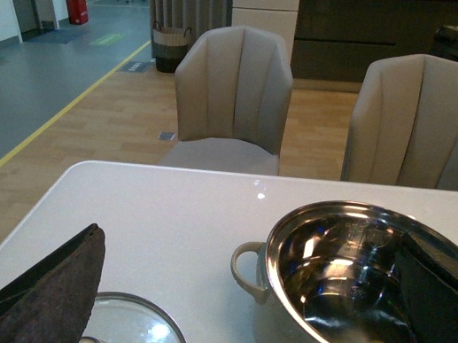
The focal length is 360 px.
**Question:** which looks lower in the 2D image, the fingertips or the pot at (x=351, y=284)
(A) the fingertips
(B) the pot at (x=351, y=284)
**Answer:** B

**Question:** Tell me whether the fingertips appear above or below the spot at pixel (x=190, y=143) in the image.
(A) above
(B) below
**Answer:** B

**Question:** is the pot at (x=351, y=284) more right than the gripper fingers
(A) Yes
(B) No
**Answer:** A

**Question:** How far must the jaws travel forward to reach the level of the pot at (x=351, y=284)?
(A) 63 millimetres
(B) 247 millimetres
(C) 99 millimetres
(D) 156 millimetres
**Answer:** B

